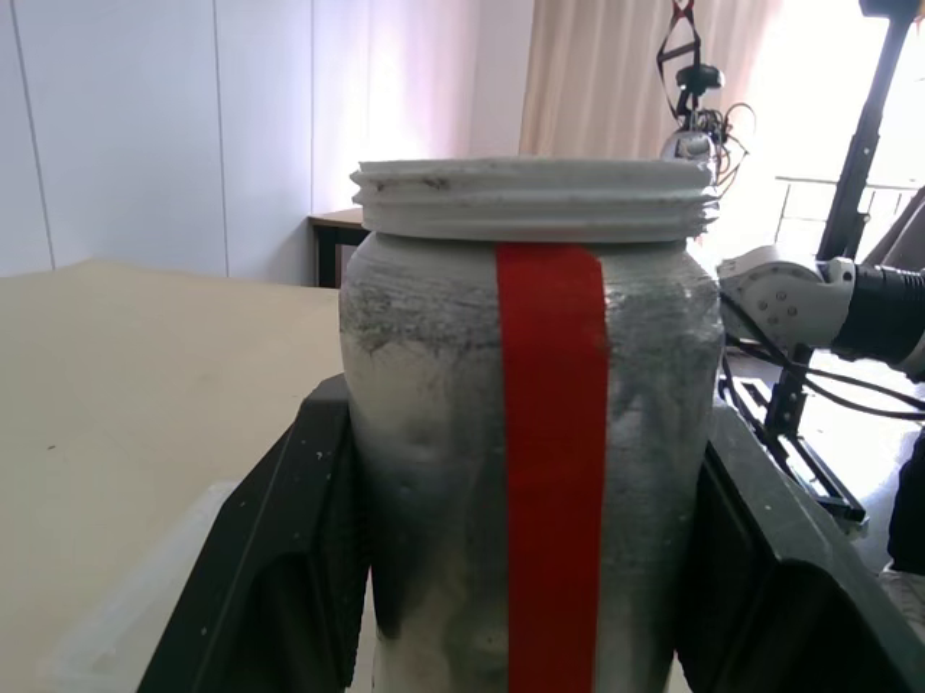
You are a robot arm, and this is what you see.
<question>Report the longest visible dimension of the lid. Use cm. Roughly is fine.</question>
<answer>4 cm</answer>
